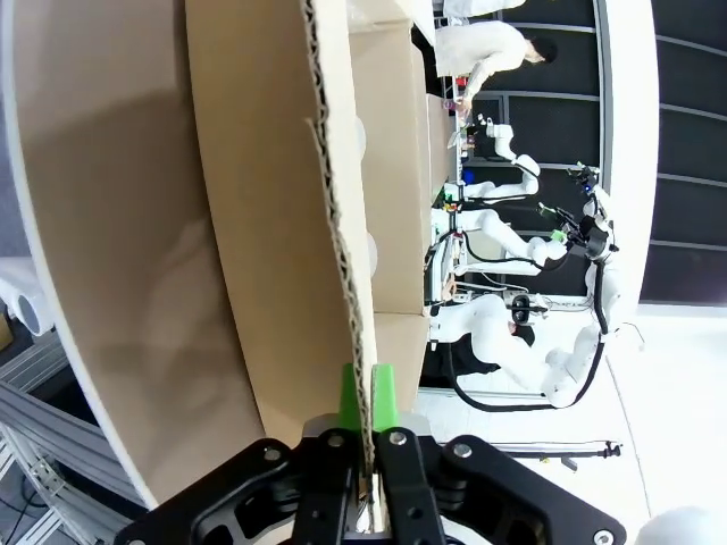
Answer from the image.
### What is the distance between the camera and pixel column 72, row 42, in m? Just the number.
0.127

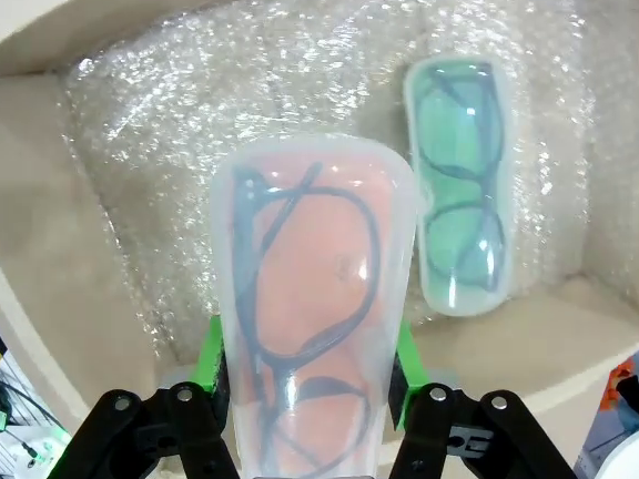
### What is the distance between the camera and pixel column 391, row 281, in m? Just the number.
0.118

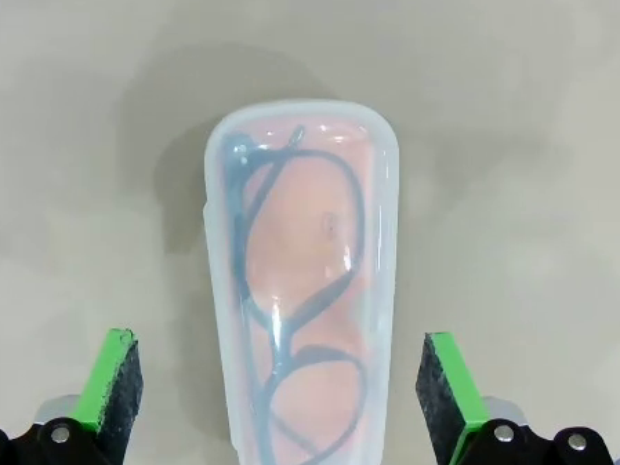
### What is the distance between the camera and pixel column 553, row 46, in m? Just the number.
0.177

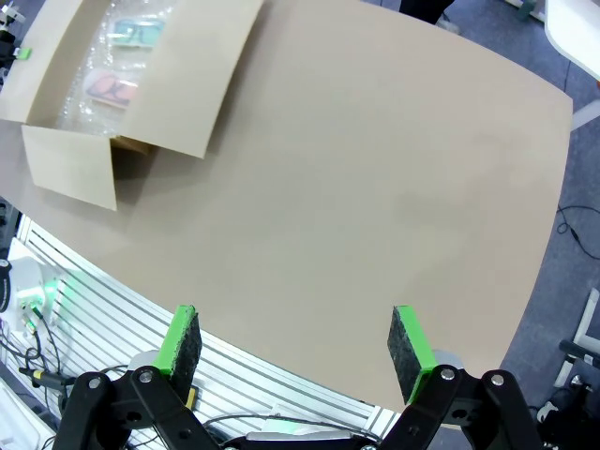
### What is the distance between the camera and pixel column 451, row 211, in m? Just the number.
0.453

